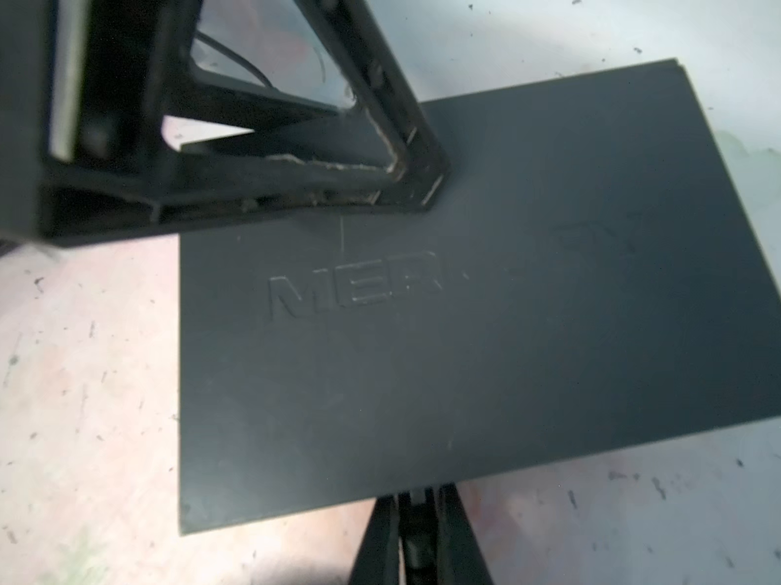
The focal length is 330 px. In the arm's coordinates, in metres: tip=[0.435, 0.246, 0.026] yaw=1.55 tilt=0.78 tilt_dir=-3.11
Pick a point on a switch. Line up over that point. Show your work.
Switch: pixel (496, 332)
Spot straight below the gripper: (410, 499)
Offset right in the image: about 0.024 m
Offset up in the image: about 0.041 m
Image right, in the arm's axes = (cos(yaw), sin(yaw)) = (cos(1.55), sin(1.55)) = (0.021, 1.000)
Image up, in the arm's axes = (-sin(yaw), cos(yaw)) = (-1.000, 0.021)
Move = offset right * image right + offset up * image up = 0.024 * (0.021, 1.000) + 0.041 * (-1.000, 0.021) = (-0.040, 0.025) m
Goal = tip + move = (0.435, 0.246) + (-0.040, 0.025) = (0.395, 0.271) m
Distance to move = sqrt((-0.040)^2 + 0.025^2) = 0.047 m
Already lined up (within 0.02 m)? 0.047 >= 0.02, so no
